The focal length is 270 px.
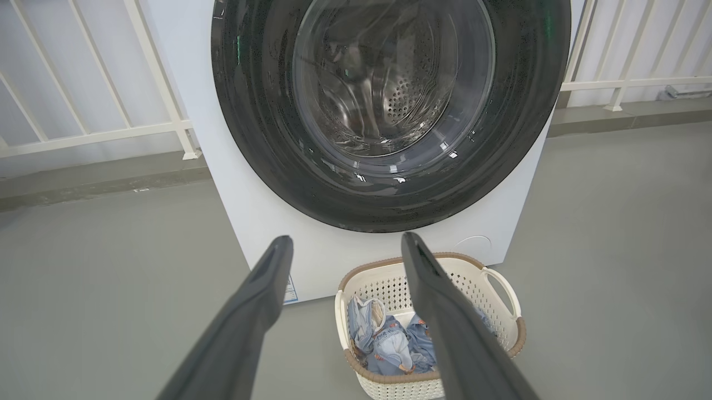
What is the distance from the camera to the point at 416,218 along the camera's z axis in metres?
0.491

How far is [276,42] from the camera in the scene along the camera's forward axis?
13.59 inches

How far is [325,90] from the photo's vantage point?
1.393ft

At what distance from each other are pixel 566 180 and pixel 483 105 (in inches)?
32.69

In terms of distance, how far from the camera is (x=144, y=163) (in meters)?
1.252

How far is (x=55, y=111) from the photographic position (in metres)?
1.040

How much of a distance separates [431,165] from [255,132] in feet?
0.957

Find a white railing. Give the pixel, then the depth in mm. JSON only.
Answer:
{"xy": [84, 134], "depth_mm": 1107}

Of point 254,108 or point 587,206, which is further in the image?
point 587,206

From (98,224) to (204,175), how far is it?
40.7cm

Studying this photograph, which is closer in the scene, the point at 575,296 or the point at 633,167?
the point at 575,296

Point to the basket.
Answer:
(500,294)

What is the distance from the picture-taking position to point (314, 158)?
429 mm

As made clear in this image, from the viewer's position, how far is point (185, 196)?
3.540ft

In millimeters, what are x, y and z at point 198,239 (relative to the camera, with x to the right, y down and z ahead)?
(-491, 137, 850)

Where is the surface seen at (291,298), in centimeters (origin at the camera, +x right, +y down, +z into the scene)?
(-14.0, 22.3, 59.5)

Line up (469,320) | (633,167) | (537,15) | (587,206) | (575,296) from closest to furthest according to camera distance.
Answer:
(469,320) → (537,15) → (575,296) → (587,206) → (633,167)

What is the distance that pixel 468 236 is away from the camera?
60.0 cm

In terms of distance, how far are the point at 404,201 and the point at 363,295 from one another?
0.221 m

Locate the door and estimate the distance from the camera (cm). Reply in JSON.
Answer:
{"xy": [389, 111], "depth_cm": 47.2}
